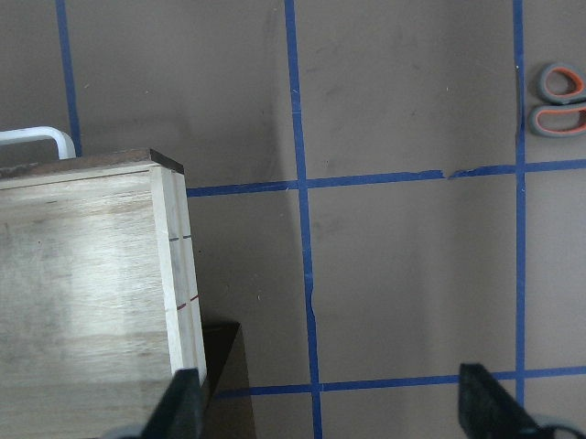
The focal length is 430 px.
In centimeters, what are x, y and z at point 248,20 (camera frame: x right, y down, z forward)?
(-4.8, -21.2, 44.7)

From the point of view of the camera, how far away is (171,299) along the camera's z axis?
12.47 inches

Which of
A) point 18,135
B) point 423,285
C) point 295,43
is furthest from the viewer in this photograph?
point 423,285

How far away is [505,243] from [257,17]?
1.195 feet

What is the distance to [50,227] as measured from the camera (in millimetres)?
369

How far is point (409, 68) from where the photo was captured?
0.450m

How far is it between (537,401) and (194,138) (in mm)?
496

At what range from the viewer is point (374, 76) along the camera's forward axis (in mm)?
452

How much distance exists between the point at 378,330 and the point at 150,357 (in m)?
0.252

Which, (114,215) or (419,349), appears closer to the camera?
(114,215)

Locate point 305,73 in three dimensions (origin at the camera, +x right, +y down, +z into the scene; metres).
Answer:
(0.012, -0.158, 0.453)

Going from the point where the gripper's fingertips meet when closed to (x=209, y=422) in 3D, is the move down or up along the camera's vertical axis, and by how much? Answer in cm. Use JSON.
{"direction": "down", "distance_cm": 9.2}

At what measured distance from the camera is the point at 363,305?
48.4 cm

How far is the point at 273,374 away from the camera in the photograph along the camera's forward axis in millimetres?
497

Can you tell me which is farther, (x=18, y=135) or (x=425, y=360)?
(x=425, y=360)

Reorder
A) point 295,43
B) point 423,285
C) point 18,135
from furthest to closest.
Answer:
point 423,285, point 295,43, point 18,135

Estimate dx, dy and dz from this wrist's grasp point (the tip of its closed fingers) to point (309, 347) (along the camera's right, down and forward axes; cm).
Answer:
(0.6, 8.9, 33.2)

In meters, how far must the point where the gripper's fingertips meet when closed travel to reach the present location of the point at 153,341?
0.249

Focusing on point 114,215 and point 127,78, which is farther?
point 127,78

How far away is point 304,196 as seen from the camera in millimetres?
470

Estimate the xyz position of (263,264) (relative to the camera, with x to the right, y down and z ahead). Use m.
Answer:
(-0.035, 0.049, 0.481)

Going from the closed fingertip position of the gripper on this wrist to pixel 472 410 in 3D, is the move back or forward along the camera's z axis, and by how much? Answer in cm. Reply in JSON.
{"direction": "back", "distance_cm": 2.6}

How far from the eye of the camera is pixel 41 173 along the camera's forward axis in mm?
304

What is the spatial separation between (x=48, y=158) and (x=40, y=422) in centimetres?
27.1

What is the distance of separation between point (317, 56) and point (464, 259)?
275mm

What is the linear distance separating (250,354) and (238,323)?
0.131 feet

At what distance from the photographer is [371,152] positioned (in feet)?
1.517
